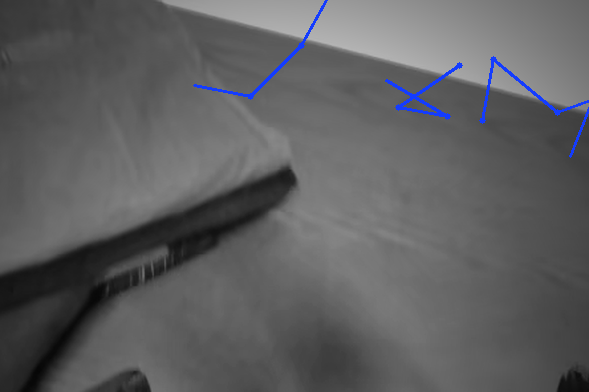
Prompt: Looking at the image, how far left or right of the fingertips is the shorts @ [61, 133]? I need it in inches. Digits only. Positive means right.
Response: -6.5

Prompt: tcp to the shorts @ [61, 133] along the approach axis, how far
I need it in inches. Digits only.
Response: 6.8

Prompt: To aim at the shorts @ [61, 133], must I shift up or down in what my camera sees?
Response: up

